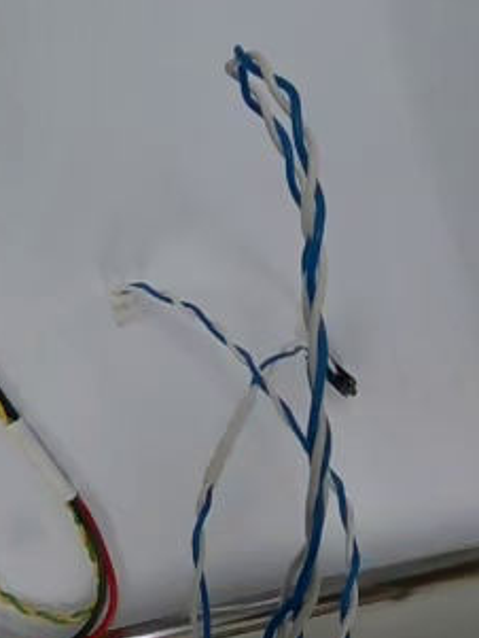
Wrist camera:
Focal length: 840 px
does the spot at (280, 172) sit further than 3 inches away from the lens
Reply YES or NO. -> YES
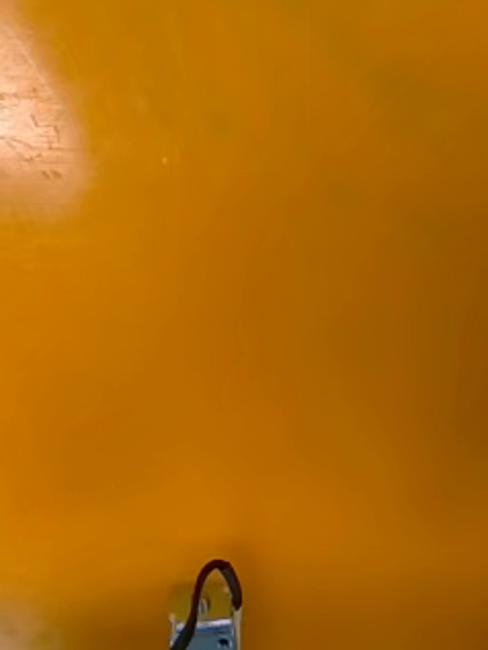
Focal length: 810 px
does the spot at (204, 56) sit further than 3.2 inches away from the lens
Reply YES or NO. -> YES
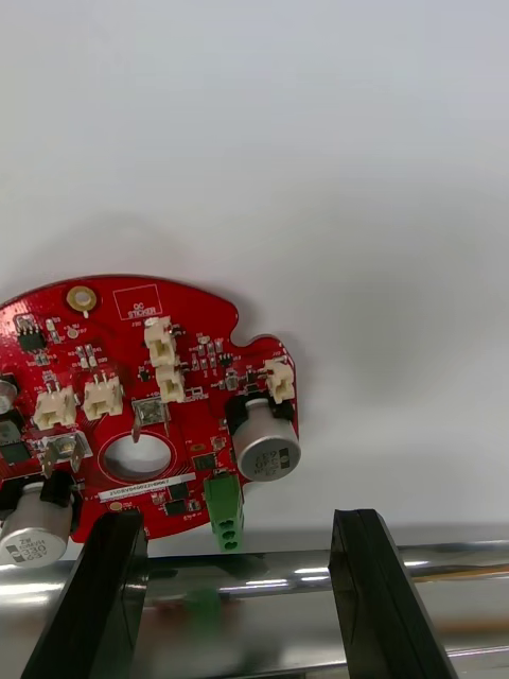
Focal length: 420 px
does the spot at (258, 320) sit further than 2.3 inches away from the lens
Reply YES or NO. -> YES
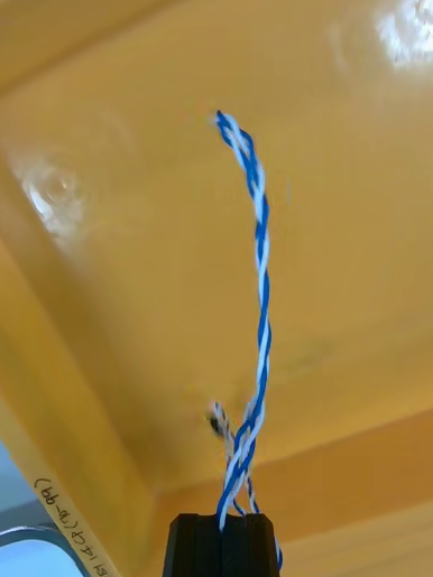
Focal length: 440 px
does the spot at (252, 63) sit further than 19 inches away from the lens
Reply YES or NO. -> NO
